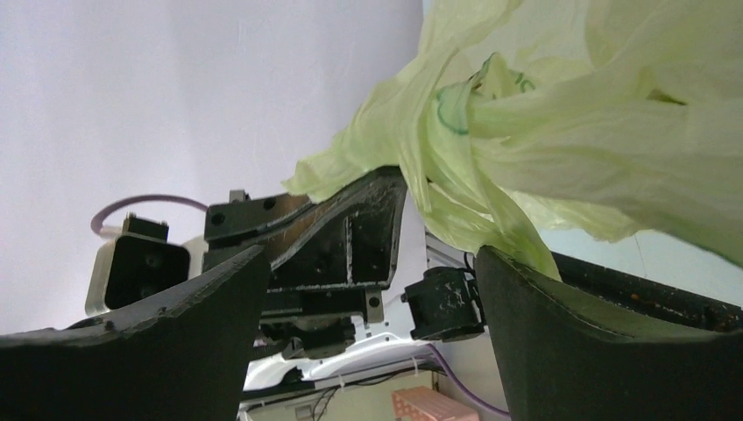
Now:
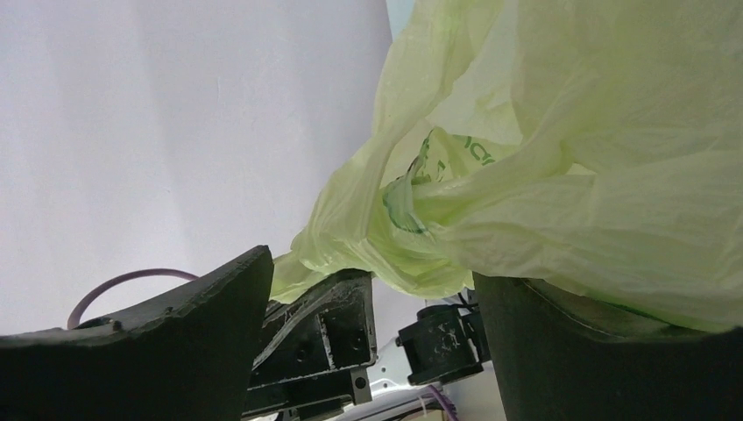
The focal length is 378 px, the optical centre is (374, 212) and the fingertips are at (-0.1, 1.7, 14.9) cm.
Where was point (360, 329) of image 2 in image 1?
[381, 248]
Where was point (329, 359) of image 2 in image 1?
[348, 271]
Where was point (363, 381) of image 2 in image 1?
[377, 300]
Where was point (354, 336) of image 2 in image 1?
[374, 256]
